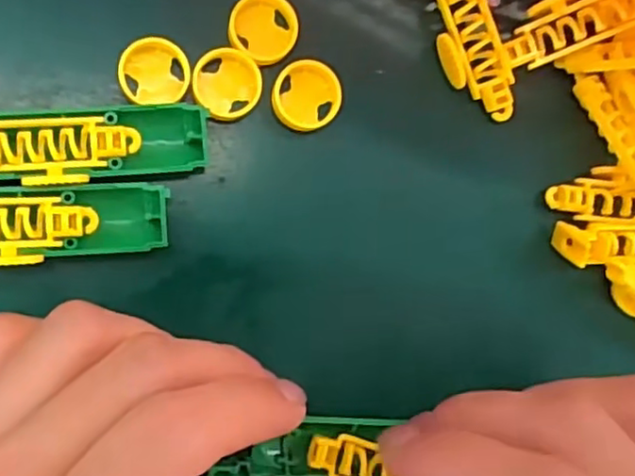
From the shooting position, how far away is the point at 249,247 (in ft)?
0.615

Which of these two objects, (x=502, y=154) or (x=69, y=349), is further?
(x=502, y=154)

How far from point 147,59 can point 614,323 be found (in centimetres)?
16.5

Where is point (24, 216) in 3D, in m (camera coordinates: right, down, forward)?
(-0.075, -0.006, 0.160)

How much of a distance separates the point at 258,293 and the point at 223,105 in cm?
5.5

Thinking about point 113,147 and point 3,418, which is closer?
point 3,418

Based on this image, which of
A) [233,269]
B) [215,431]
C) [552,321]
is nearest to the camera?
[215,431]

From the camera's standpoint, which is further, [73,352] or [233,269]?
[233,269]

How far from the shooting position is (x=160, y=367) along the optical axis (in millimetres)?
141

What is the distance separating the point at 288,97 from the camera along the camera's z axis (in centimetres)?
18.8

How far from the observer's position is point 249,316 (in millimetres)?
187

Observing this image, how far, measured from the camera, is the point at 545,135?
0.677 feet

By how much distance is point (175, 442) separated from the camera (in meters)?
0.125

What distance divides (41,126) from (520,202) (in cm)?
14.2

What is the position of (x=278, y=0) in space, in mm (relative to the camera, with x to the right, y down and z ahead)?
(-11, -68, 184)

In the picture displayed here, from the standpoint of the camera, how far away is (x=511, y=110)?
20.2 cm

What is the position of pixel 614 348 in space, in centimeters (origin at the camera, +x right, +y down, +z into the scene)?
(9.4, 3.5, 21.7)

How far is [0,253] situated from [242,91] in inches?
3.13

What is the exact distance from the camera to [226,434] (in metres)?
0.133

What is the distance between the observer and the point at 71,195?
0.165 meters

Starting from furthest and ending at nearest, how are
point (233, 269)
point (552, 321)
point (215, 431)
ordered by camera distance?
1. point (552, 321)
2. point (233, 269)
3. point (215, 431)

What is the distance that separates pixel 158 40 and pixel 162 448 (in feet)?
0.356

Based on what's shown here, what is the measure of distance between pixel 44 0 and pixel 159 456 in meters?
0.129
